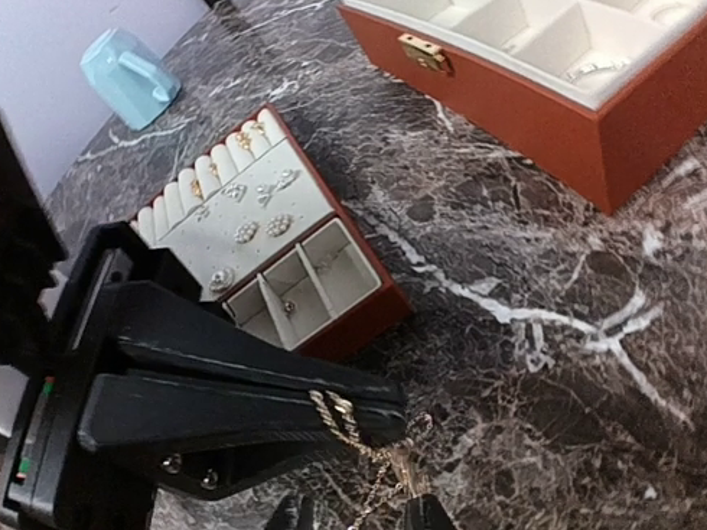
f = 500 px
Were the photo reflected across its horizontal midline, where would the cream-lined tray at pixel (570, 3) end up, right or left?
Right.
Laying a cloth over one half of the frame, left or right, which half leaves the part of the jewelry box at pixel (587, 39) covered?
Right.
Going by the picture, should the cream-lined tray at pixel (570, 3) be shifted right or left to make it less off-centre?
Left.
